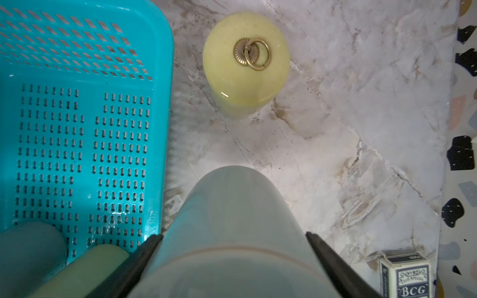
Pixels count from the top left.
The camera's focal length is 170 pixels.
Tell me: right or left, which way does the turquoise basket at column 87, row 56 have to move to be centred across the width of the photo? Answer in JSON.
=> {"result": "right"}
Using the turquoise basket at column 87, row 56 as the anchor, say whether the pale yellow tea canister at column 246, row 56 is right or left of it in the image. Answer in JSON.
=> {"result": "right"}
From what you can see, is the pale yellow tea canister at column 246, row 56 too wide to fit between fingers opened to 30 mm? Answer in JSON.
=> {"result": true}
